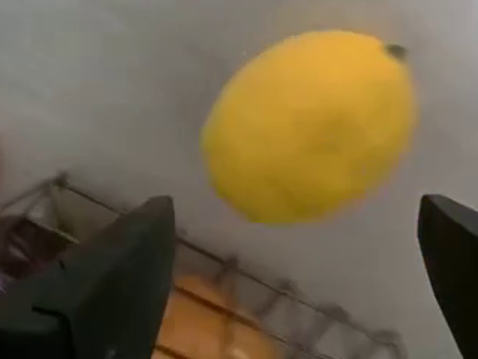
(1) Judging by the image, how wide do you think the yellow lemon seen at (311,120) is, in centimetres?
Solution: 6.8 cm
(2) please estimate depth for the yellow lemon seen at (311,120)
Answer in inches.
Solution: 5.3 in
